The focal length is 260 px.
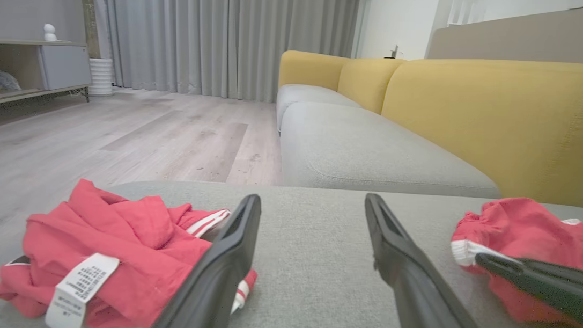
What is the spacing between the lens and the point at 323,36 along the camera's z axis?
341.4cm

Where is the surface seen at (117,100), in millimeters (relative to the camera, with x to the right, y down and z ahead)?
(-1704, -620, 2719)

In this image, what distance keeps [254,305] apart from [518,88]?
2.990ft

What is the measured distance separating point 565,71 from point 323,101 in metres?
1.183

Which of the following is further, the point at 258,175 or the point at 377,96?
the point at 377,96

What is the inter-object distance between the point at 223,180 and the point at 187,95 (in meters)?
2.509

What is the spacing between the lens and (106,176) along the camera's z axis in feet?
3.984

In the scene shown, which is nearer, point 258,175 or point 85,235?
point 85,235

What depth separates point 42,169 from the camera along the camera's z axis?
3.967 ft

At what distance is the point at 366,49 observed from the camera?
290.3 centimetres

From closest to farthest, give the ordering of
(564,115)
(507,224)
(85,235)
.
1. (85,235)
2. (507,224)
3. (564,115)

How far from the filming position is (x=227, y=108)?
9.600ft

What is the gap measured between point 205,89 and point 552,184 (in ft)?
11.772

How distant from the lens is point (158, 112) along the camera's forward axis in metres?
2.426

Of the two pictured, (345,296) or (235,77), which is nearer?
(345,296)

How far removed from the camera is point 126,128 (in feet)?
6.252

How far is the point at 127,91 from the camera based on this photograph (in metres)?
3.231

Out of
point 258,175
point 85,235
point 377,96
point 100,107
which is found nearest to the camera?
point 85,235

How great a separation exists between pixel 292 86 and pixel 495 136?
1951 millimetres

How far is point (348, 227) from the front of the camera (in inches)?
12.75

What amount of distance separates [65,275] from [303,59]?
275.7cm

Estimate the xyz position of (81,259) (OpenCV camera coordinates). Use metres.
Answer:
(-0.152, 0.069, 0.192)

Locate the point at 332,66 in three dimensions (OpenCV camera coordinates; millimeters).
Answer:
(421, -976, 2678)
